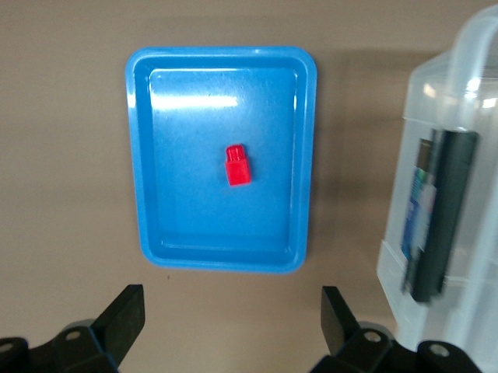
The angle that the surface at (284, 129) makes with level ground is 0 deg.
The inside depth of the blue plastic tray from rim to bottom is 2.8 cm.
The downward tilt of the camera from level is 75 deg.
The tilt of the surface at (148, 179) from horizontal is 65 deg.
